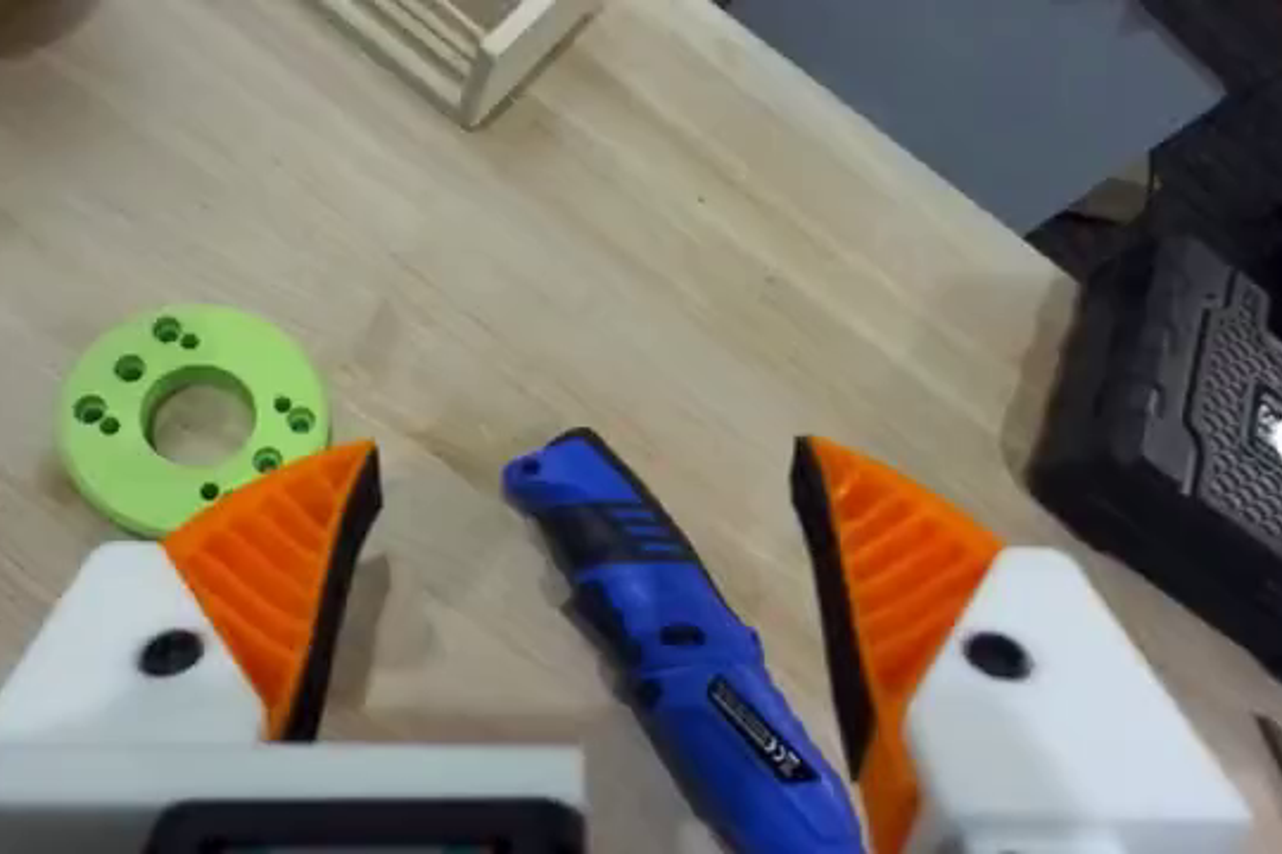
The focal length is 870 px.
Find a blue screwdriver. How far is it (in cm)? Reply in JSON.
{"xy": [663, 620], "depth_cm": 31.6}
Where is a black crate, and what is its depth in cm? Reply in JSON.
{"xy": [1200, 406], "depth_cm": 41.6}
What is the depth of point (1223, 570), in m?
0.42
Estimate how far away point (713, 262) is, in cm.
43.0
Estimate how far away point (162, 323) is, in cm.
31.6
